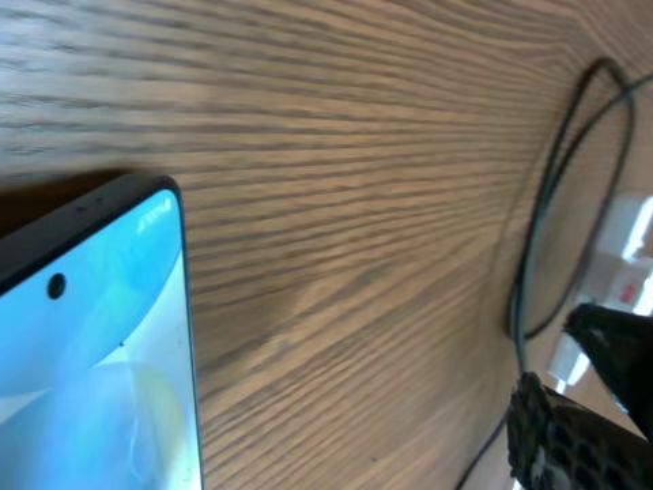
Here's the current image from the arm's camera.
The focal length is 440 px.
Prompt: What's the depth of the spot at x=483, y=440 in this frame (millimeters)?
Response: 393

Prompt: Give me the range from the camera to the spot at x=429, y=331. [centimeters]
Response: 22.0

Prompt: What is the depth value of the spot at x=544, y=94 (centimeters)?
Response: 21.7

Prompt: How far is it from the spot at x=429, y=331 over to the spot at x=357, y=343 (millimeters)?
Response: 61

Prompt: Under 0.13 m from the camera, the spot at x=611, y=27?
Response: No.

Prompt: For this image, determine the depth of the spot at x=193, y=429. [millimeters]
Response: 101

